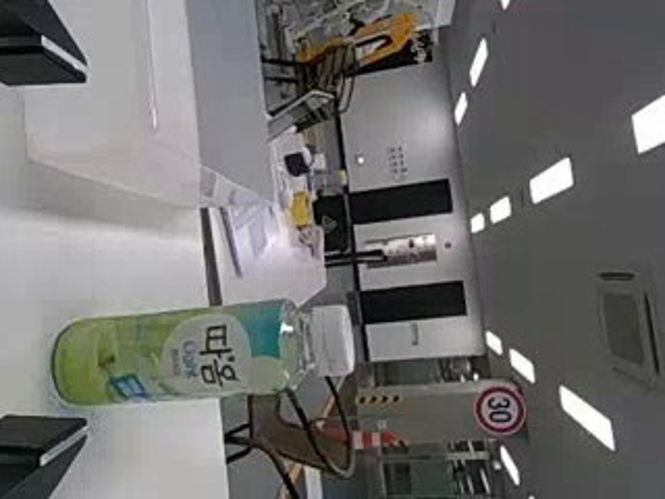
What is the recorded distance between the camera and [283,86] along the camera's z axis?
15.065ft

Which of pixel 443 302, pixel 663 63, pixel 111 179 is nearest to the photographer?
pixel 111 179

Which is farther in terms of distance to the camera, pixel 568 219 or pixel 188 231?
pixel 568 219

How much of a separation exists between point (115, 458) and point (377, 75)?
8214mm

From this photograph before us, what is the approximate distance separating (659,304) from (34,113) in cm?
369.6

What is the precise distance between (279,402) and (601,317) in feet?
10.219

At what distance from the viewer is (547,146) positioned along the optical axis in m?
4.685

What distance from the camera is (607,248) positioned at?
12.162ft

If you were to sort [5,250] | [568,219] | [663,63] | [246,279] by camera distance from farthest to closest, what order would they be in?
[568,219] > [663,63] > [246,279] > [5,250]

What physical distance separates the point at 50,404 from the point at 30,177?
0.138 meters

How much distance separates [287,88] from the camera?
471.1cm

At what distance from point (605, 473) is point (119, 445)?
484.7cm

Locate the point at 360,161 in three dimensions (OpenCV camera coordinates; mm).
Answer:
(465, -1513, 7774)

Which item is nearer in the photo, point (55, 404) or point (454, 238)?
point (55, 404)

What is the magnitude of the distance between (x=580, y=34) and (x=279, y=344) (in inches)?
179.45

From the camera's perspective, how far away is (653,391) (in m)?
3.247

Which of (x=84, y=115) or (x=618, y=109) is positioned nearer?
(x=84, y=115)

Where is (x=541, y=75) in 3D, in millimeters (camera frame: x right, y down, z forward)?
(2111, -1765, 4682)

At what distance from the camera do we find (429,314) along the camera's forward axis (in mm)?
7538

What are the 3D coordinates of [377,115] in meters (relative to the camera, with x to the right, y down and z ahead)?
(0.753, -2.306, 7.803)

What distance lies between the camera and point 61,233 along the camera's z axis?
0.286m

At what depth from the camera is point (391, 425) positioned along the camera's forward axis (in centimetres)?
495.5

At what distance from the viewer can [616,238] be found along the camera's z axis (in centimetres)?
357.9
